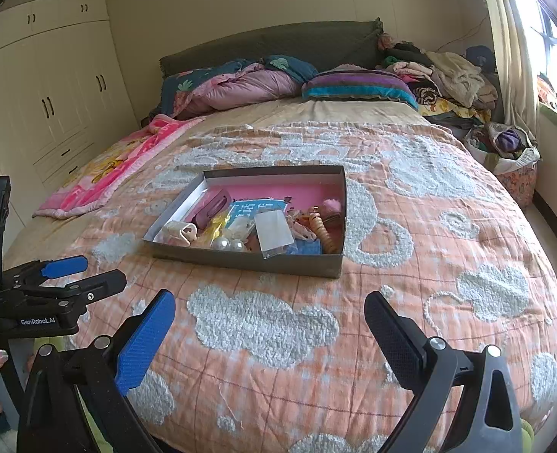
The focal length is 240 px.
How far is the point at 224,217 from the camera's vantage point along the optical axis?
0.375 metres

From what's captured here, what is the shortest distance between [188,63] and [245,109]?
1.286 metres

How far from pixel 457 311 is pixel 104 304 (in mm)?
493

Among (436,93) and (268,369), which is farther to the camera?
(436,93)

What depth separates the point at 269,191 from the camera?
443 millimetres

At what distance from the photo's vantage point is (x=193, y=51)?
1.709 meters

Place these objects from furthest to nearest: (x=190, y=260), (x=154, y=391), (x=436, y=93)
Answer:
1. (x=436, y=93)
2. (x=190, y=260)
3. (x=154, y=391)

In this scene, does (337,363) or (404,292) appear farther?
(404,292)

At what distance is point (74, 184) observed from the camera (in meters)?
0.842

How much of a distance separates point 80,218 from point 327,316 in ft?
2.432

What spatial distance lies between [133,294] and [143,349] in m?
0.279

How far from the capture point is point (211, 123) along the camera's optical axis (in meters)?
1.091

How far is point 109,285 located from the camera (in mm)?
136

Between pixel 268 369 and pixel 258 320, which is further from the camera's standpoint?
pixel 258 320

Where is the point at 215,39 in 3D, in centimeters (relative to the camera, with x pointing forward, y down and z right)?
(168.3, -181.2, -58.8)

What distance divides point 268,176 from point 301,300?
27.4cm

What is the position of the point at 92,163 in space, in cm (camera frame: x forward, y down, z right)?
(105.0, -38.3, -112.0)

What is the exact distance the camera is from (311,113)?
91.2 centimetres

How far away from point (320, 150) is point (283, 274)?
404 mm

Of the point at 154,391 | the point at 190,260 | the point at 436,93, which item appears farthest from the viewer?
the point at 436,93

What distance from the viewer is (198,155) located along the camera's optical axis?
68.6 cm

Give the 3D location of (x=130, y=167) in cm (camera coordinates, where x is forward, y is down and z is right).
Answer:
(73.7, -22.6, -55.7)

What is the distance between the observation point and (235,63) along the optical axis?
123.0 cm
